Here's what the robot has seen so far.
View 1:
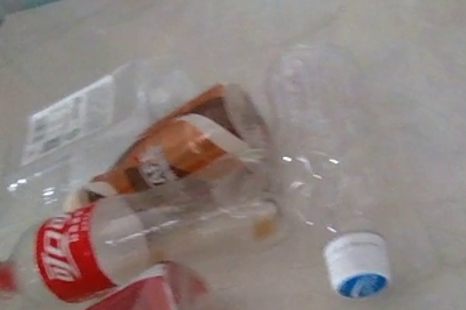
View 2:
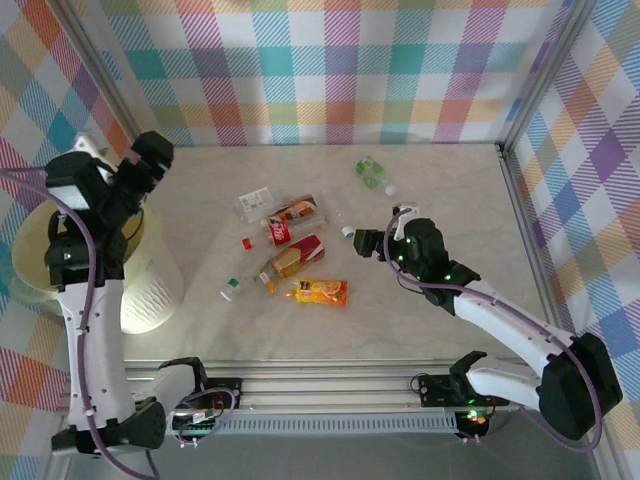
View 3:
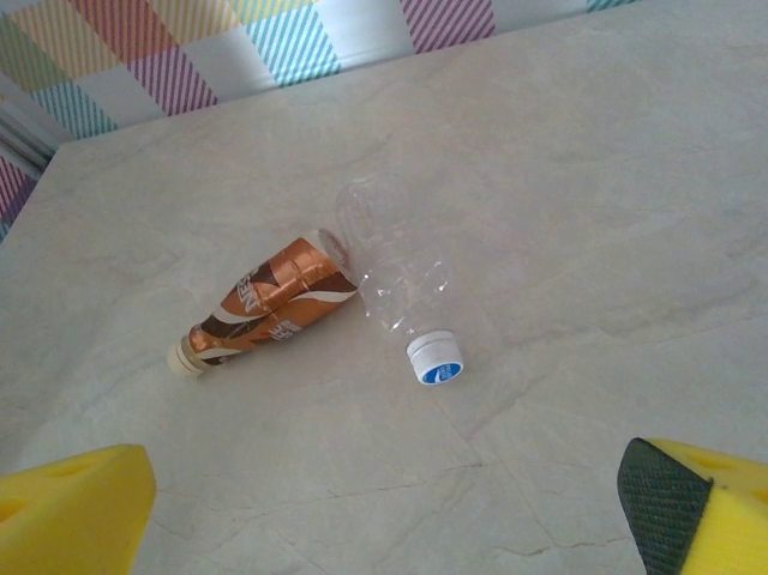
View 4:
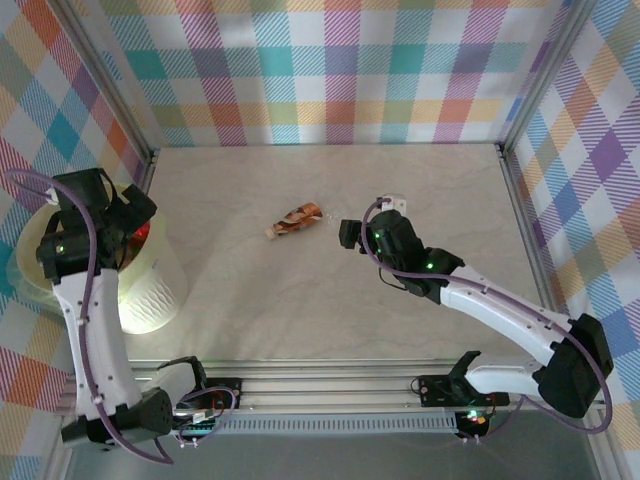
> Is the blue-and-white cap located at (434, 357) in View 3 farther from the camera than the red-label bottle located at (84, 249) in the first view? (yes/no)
no
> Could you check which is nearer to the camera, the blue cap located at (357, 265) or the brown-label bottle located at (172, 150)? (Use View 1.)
blue cap
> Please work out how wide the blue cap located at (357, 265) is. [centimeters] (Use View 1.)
3.0
